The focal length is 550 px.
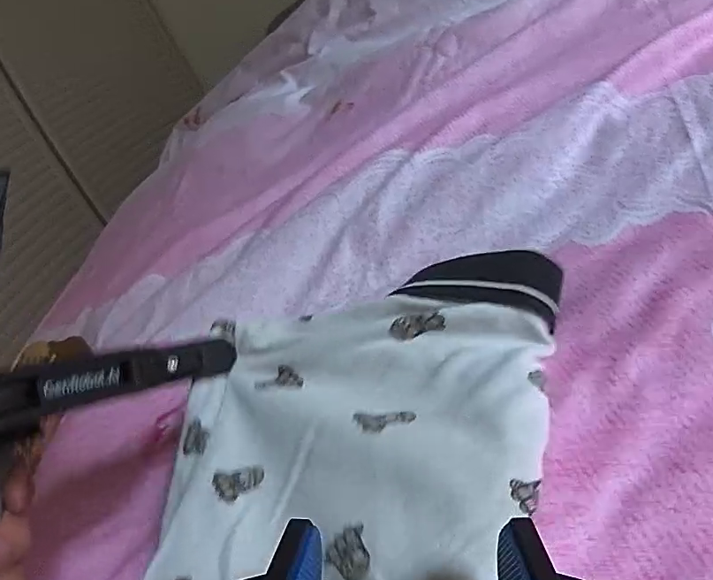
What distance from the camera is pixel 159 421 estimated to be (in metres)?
0.347

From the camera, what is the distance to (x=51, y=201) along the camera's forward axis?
1.512 m

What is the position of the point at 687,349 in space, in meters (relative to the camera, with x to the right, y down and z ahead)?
(0.127, 0.019, 0.181)

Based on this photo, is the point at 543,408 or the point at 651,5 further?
the point at 651,5

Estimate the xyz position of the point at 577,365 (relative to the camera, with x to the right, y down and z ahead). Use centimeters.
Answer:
(8.9, 2.9, 20.6)

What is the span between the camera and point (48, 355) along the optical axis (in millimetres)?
502

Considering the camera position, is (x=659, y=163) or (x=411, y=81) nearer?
(x=659, y=163)

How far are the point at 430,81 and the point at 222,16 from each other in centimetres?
201.1

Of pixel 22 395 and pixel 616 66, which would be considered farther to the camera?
pixel 616 66

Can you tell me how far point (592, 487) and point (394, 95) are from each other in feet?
1.489

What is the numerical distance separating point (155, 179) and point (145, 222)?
16.3cm

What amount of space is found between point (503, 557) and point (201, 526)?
142 mm

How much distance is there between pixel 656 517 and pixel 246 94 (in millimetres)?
814

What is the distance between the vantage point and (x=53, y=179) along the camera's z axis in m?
1.528

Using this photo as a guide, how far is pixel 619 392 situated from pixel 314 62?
2.209 ft

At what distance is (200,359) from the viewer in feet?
0.787

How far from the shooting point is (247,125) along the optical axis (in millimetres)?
698

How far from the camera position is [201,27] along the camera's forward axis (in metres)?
2.152

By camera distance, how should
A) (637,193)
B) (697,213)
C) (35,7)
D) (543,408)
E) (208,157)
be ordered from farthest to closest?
1. (35,7)
2. (208,157)
3. (637,193)
4. (697,213)
5. (543,408)

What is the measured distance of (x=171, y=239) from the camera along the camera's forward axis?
1.920 feet

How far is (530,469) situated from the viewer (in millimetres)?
156

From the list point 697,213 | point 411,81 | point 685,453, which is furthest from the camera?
point 411,81

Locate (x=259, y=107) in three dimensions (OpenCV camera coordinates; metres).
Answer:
(-0.136, -0.255, 0.718)
